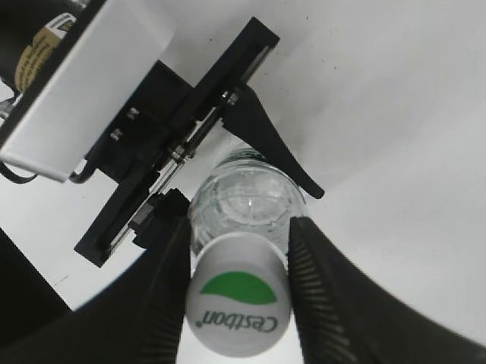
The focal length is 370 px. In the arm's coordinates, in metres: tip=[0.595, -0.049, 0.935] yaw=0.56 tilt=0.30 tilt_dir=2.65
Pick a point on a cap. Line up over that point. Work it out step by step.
Cap: at (237, 307)
Where the gripper would land: (241, 246)
Offset right in the picture ≈ 0.001 m
Offset up in the picture ≈ -0.012 m
Picture right, in the arm's axes = (cos(yaw), sin(yaw)) = (cos(0.56), sin(0.56)) = (0.847, 0.531)
Picture up, in the arm's axes = (-sin(yaw), cos(yaw)) = (-0.531, 0.847)
Move = offset right · picture right + offset up · picture up = 0.001 · (0.847, 0.531) + (-0.012) · (-0.531, 0.847) = (0.007, -0.010) m
Target = tip + move = (0.595, -0.049) + (0.007, -0.010) = (0.602, -0.059) m
Distance to move = √(0.007² + (-0.010)²) = 0.012 m
Already lined up (within 0.02 m)? 0.012 < 0.02, so yes
